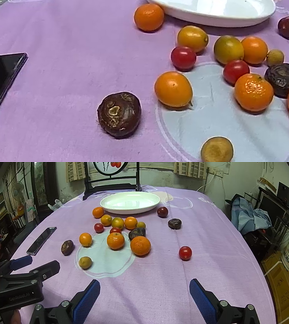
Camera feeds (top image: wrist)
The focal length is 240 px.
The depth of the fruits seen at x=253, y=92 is 24 centimetres.
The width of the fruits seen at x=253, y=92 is 4 centimetres.
